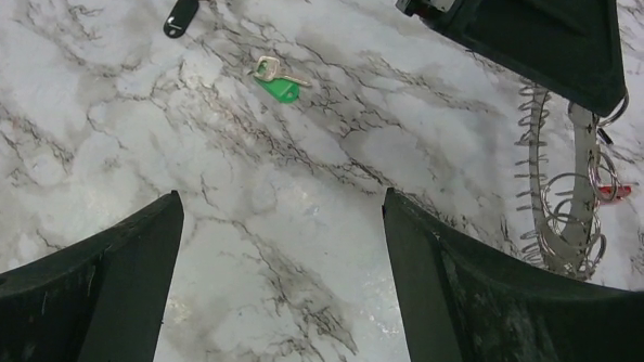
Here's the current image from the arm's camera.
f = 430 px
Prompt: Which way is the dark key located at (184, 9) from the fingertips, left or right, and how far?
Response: Left 0.10 meters

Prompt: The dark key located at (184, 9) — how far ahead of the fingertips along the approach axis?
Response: 0.29 meters

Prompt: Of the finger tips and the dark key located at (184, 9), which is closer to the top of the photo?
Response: The dark key located at (184, 9)

